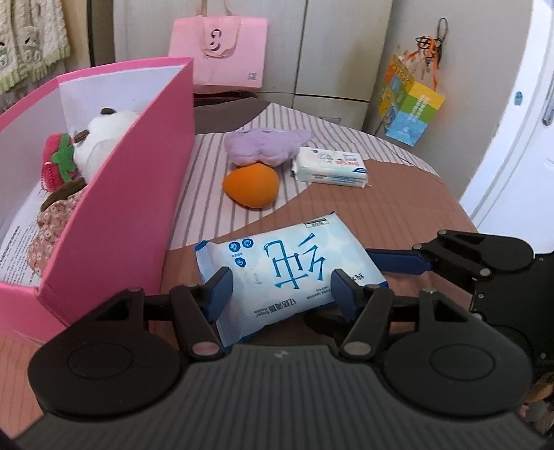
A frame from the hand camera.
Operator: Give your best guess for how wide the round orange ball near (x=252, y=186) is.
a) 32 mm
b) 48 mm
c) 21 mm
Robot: b
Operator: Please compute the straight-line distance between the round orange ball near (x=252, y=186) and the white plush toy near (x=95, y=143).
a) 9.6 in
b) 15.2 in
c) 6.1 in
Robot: c
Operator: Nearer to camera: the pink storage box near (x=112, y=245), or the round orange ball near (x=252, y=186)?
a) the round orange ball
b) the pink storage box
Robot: b
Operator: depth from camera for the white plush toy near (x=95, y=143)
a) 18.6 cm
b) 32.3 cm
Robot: a
